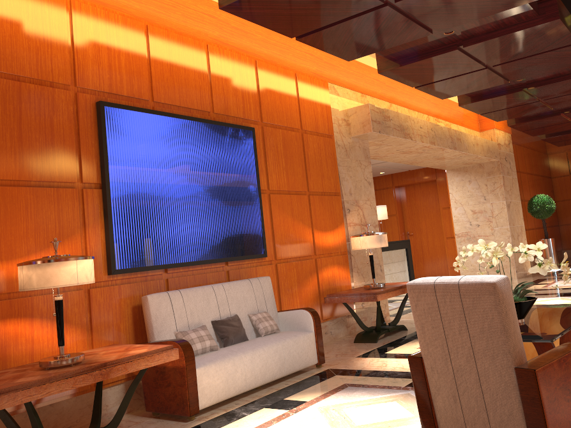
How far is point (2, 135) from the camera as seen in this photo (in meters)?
4.11

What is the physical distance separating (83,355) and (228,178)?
2654 millimetres

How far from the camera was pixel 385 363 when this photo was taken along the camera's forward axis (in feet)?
18.0

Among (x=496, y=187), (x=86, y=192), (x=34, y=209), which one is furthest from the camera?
(x=496, y=187)

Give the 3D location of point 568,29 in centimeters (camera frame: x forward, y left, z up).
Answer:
(618, -317, 207)

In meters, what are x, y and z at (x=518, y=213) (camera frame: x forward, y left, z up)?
(13.65, -5.68, 0.01)

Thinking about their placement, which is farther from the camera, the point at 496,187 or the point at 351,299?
the point at 496,187

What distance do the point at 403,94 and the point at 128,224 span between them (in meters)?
6.54

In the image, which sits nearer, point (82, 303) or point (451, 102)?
point (82, 303)

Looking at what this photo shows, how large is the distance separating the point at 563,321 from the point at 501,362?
5.53ft

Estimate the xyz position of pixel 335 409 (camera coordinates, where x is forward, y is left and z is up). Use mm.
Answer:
(4166, -365, -1412)

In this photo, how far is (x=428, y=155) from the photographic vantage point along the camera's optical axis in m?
11.0

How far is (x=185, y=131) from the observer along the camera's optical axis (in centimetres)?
549

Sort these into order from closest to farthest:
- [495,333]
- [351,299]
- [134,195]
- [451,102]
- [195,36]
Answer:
[495,333] < [134,195] < [195,36] < [351,299] < [451,102]

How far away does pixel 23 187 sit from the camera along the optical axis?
4200 millimetres

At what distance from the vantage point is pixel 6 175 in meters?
4.10

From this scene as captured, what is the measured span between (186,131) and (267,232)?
5.06 ft

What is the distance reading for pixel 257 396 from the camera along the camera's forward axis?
4800 millimetres

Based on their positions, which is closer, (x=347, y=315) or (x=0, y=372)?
(x=0, y=372)

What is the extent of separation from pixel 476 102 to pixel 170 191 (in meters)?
6.04

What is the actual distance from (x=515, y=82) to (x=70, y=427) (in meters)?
7.56

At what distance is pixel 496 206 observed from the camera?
13.0 meters

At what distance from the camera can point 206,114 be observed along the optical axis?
5853 millimetres
